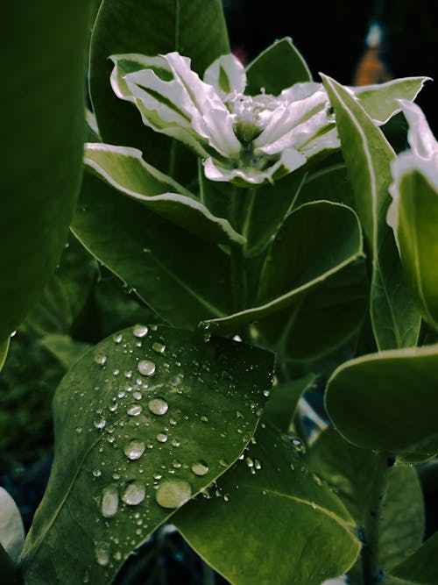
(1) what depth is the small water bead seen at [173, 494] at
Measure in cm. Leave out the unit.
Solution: 21.8
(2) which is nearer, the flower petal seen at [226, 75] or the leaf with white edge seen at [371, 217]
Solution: leaf with white edge
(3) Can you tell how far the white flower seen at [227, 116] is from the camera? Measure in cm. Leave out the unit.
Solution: 25.1
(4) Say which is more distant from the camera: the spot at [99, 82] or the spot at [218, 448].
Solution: spot at [99, 82]
